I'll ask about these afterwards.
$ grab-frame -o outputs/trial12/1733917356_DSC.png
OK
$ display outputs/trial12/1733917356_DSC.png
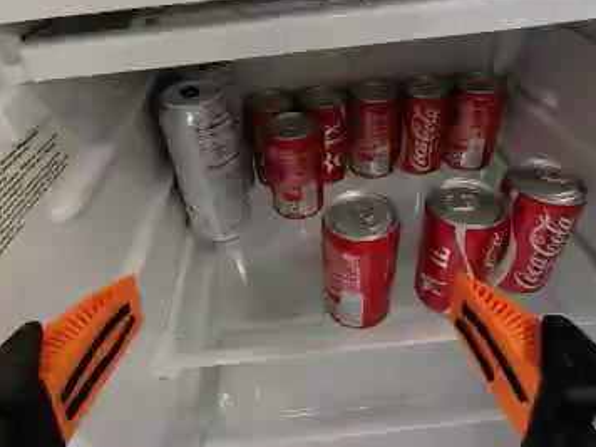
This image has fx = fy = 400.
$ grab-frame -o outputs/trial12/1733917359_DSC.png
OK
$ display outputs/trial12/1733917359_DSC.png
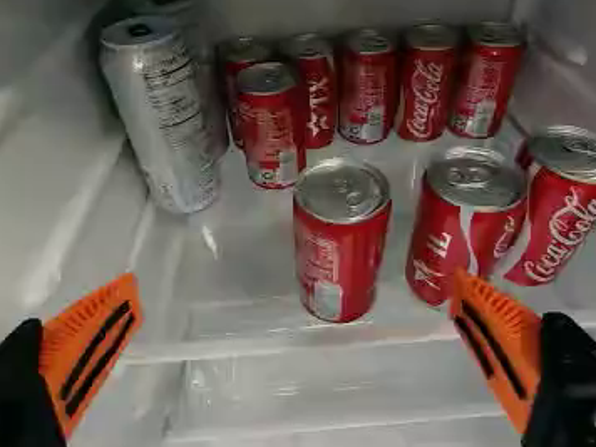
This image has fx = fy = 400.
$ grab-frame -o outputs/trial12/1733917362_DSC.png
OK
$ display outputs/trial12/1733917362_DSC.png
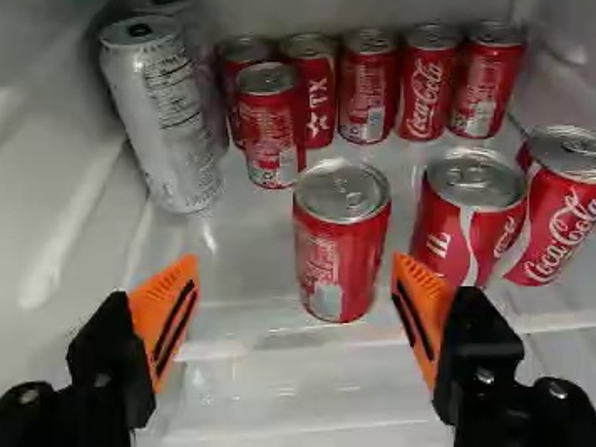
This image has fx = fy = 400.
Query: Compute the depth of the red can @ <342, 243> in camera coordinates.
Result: Approximately 217 millimetres.
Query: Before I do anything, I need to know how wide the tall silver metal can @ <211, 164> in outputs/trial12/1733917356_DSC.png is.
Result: Approximately 69 millimetres.
